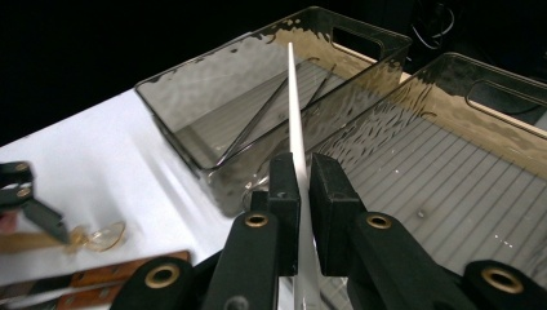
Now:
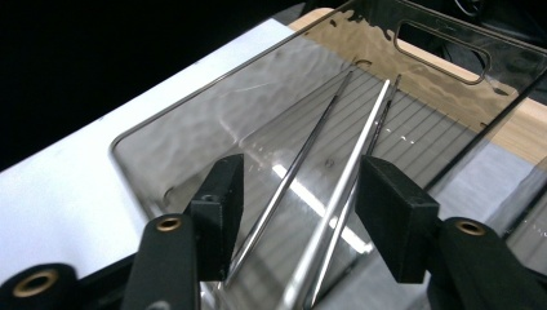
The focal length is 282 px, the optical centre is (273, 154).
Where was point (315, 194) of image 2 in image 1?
hidden
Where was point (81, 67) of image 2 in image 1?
[103, 66]
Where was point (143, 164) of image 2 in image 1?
[153, 107]
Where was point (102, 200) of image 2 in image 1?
[119, 143]
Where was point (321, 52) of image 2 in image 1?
[279, 47]
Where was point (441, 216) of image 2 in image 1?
hidden
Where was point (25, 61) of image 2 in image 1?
[62, 58]
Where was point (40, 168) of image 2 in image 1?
[73, 126]
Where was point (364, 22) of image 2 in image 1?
[310, 29]
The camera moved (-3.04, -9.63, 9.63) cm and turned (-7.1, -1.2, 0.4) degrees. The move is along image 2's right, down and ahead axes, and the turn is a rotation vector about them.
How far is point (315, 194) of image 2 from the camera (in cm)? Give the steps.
Match in image 1: hidden, so can't triangulate
Depth by eye ≈ 22.7 cm
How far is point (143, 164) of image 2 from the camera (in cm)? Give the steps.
Match in image 1: (153, 107)
Lens distortion: small
Corrected for the turn = (153, 107) rotated by (7.1, 1.2, -0.4) degrees = (156, 72)
Disparity in y = 72 - 164 = -92 px
Pixels from centre = 72 - 154 = -82 px
Depth = (focal length · move down - pixels from centre · move ahead) / disparity = (282 · (-9.63) - (-82) · 9.63) / (-92) = (-2715.66 - (-789.66)) / (-92) = -1926 / (-92) = 20.9 cm
